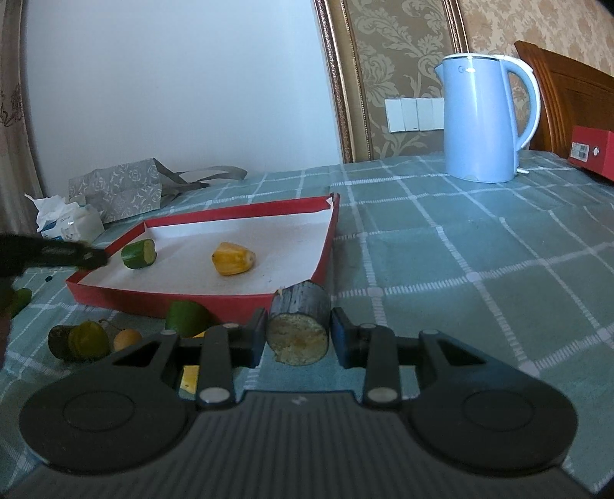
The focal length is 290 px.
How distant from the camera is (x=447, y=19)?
51.4 cm

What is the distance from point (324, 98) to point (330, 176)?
311 mm

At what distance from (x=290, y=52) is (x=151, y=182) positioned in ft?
1.684

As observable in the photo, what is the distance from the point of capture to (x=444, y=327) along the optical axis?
0.577 ft

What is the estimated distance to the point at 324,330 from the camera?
11.8 centimetres

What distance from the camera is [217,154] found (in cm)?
81.4

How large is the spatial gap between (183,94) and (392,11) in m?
0.644

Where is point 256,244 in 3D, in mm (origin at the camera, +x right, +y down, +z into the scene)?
(-51, 0, 338)

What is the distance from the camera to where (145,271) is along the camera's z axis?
0.328 meters

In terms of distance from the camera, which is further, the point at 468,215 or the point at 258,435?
the point at 468,215

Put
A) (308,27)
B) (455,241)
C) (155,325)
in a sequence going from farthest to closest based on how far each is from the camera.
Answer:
(308,27)
(455,241)
(155,325)

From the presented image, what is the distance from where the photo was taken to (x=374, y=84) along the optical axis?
627 millimetres

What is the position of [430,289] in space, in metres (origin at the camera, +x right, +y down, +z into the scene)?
(0.108, 0.037, 0.216)

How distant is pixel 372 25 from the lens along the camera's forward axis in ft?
1.821

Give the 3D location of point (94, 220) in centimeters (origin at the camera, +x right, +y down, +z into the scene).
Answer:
(-45.5, -5.4, 51.8)

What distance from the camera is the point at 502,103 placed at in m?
0.353

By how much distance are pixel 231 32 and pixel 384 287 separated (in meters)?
0.815

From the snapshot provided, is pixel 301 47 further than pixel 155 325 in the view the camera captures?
Yes

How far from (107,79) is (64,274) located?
73.6 centimetres

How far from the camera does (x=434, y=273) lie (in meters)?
0.233

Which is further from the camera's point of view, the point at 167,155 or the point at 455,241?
the point at 167,155

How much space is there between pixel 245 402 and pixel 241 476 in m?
0.020

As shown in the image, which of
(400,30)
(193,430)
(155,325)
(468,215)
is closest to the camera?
(193,430)
